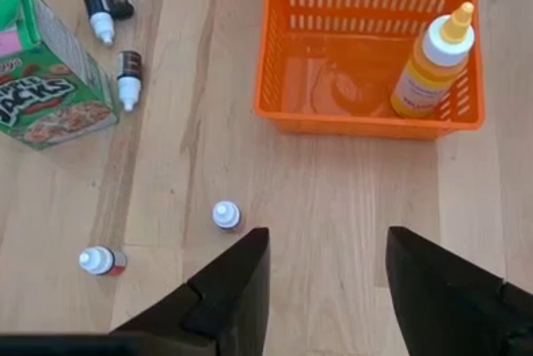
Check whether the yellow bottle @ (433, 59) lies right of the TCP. yes
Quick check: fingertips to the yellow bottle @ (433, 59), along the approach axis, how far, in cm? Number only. 17.6
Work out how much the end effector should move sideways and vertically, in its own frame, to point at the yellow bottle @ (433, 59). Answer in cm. 7.9 to the right; 2.6 up
